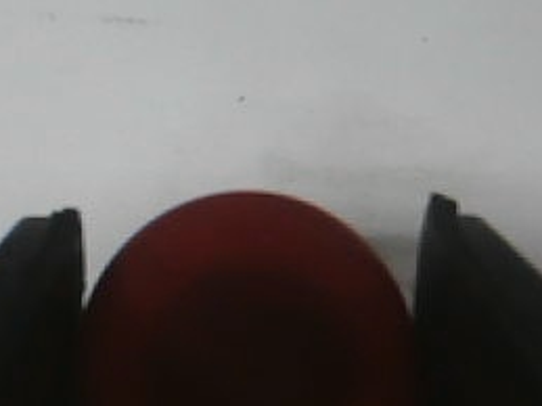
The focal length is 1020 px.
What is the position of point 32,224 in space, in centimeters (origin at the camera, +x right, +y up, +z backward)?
(-2.7, -0.2, -11.7)

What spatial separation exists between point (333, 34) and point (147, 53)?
1.48 inches

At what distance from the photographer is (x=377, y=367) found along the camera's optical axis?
0.375 ft

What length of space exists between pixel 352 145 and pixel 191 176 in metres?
0.03

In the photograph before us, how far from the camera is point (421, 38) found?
204 millimetres

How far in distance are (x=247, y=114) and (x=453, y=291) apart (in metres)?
0.10

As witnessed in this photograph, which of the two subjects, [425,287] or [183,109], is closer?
[425,287]

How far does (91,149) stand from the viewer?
199mm

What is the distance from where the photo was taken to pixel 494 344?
9.5 centimetres

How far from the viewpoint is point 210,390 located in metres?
0.11

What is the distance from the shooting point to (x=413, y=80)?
20.2cm

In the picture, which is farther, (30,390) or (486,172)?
(486,172)

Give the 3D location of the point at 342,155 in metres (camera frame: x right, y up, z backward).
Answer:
(0.014, 0.009, -0.200)

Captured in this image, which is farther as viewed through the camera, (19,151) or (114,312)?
(19,151)

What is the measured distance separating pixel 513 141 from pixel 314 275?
98 millimetres

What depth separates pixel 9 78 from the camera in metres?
0.20

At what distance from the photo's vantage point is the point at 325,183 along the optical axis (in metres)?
0.20

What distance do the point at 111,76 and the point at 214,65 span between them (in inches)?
0.81

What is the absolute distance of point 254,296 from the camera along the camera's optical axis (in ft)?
0.37

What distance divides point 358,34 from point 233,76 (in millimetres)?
27

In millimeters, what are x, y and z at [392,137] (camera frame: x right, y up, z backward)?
(24, 13, -201)
